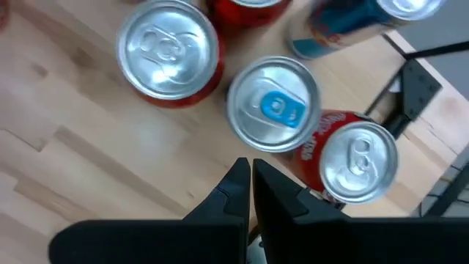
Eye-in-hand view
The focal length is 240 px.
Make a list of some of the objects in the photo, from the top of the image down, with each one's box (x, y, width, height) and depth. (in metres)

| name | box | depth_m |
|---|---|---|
| blue soda can | [288, 0, 158, 59] | 0.177 |
| red soda can | [117, 0, 107, 108] | 0.132 |
| can with blue tab | [227, 56, 95, 97] | 0.130 |
| black metal bracket | [382, 59, 59, 80] | 0.306 |
| red soda can | [277, 111, 121, 93] | 0.150 |

